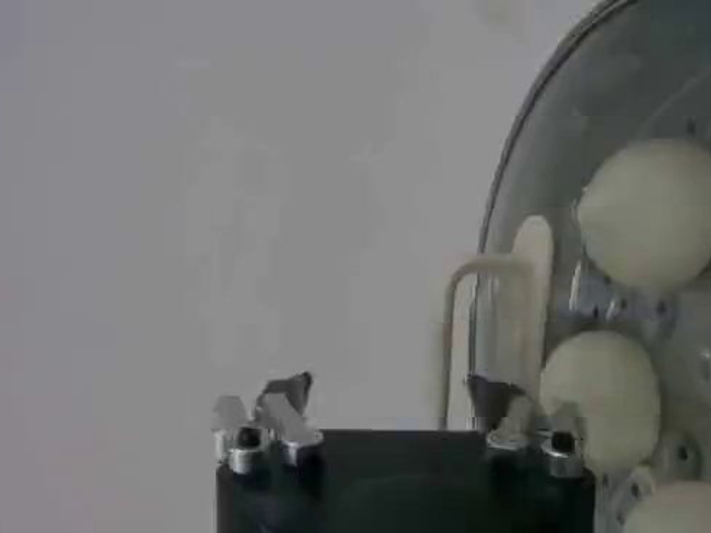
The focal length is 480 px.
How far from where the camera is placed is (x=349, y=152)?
524mm

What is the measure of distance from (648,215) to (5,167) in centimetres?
59.1

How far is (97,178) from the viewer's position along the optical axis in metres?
0.515

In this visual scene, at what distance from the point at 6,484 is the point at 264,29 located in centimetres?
55.2

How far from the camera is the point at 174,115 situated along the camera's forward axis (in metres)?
0.515

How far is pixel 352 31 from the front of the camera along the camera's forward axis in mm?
530

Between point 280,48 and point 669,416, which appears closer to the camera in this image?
point 669,416

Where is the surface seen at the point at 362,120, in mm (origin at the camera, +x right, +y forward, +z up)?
(8, 526, 159)

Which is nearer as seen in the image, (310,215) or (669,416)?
(669,416)

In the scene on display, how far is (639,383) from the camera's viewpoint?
0.240m

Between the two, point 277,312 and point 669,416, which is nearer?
point 669,416

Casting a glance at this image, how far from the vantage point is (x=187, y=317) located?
509 millimetres

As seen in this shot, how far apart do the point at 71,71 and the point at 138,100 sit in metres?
0.076

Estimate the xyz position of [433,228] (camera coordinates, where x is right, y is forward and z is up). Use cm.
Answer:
(8.7, 52.7, 4.2)

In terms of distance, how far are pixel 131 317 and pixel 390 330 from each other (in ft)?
0.905

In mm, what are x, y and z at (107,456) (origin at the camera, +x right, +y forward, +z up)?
(-260, 507, -201)

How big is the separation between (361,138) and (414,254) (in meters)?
0.140

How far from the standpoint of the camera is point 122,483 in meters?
0.506

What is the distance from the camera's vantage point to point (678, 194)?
7.93 inches

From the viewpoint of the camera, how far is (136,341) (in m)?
0.512

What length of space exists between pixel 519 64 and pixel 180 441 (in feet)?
1.834
